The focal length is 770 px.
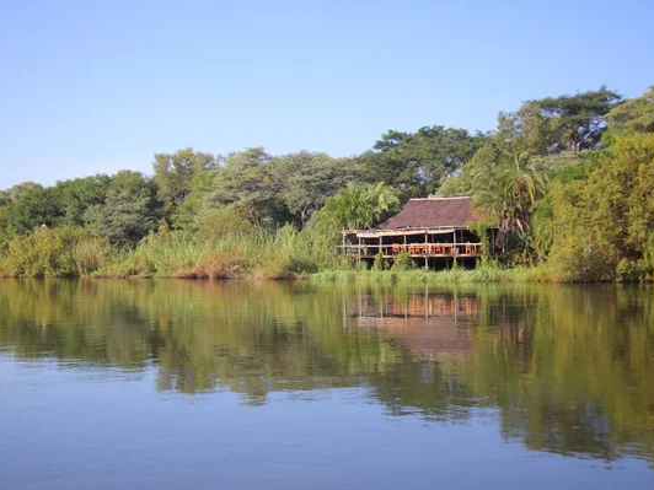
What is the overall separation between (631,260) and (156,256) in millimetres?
27741

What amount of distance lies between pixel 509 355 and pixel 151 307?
46.7 ft

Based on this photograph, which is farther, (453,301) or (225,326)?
(453,301)

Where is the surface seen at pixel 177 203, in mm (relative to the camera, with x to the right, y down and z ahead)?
(-12194, -3412, 62844)

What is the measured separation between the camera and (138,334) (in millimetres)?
17234

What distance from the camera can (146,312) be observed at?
74.4 feet

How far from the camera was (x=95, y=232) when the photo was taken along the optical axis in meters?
54.2

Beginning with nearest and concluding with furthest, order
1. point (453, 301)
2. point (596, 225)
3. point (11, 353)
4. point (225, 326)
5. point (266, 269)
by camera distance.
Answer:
point (11, 353), point (225, 326), point (453, 301), point (596, 225), point (266, 269)

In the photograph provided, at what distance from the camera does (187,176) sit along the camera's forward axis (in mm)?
66063

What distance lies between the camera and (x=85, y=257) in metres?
50.1

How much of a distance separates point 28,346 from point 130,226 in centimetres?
4000

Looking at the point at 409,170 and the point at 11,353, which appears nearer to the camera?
the point at 11,353

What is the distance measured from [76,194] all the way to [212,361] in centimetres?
5055

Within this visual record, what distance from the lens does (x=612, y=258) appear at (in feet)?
107

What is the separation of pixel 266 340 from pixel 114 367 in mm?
3603

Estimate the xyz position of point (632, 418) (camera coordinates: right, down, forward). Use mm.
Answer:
(3523, 1999, 8875)

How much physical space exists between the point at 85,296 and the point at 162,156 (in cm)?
3909

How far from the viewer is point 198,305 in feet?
82.2

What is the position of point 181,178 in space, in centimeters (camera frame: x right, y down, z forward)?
(-1236, -563, 6531)

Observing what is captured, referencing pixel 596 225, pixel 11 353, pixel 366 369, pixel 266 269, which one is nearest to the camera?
pixel 366 369

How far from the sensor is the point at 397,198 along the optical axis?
46.9 meters

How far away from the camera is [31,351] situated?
48.8 feet

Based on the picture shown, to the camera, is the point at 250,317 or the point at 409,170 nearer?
the point at 250,317
